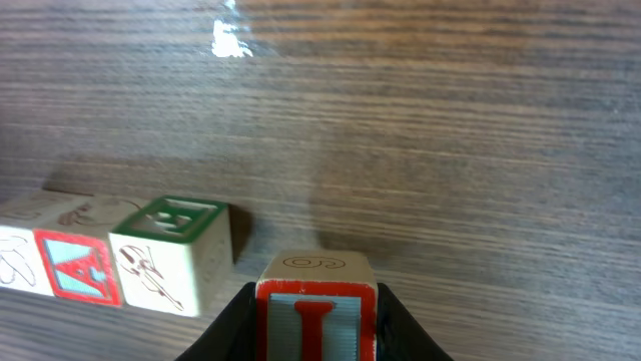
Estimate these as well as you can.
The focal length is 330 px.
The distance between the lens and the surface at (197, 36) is 10.4 cm.
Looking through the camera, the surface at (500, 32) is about 8.9 cm away.
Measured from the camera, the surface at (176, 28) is 10.5 cm away.
